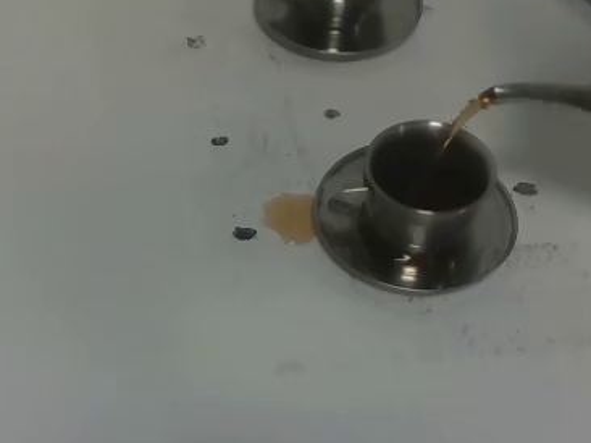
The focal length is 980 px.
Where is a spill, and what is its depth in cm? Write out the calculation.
Location: (288, 219)
Edges: (264, 219), (312, 219)
Apparent size = 312 − 264 = 48 px
True size ≈ 2.3 cm
Distance = focal length × true size / apparent size = 980 × 2.3 / 48 = 47.0 cm
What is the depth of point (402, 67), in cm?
52.5
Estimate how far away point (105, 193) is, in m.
0.466
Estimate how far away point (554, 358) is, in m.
0.419
